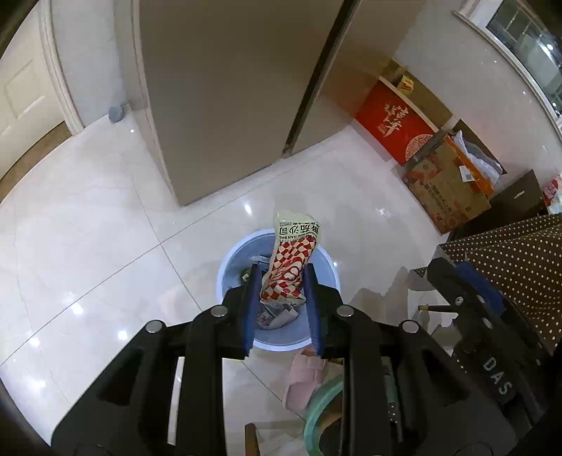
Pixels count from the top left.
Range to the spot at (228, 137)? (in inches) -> 20.0 inches
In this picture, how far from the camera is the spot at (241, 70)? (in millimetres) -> 344 millimetres
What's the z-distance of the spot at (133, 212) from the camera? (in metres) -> 0.602 metres
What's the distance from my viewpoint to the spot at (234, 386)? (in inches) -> 18.4 inches
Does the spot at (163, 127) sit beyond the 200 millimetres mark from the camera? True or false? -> true
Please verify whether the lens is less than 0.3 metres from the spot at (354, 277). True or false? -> false
